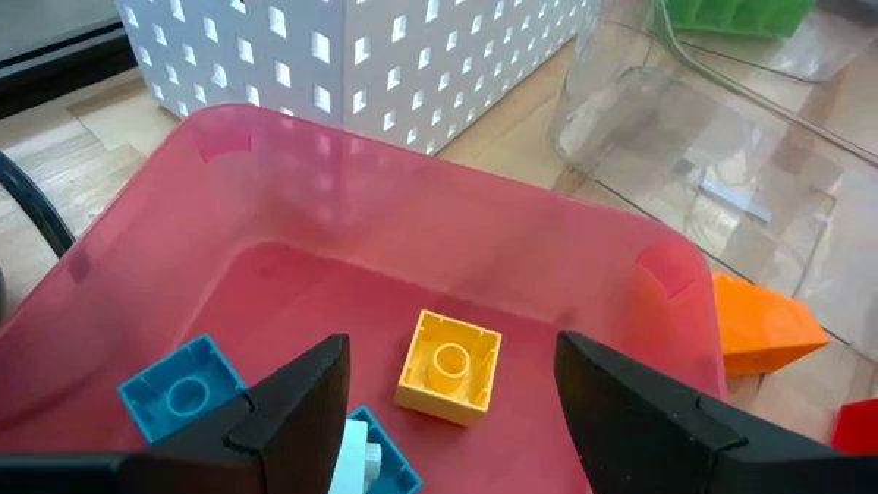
Is the gripper to the left of the blue brick at pixel <192, 381> in the image?
No
Operator check: the translucent pink plastic tray at pixel <286, 233> left or right of TCP?
Left
How far ahead of your fingertips is the yellow square plastic brick at pixel <446, 378>, counting only the way the gripper faces?
47 mm
Given the gripper's current pointing direction, how far ahead of the fingertips is the blue brick at pixel <192, 381>?
38 mm
I'd like the distance from the camera to the translucent pink plastic tray at pixel <286, 233>.
216 mm
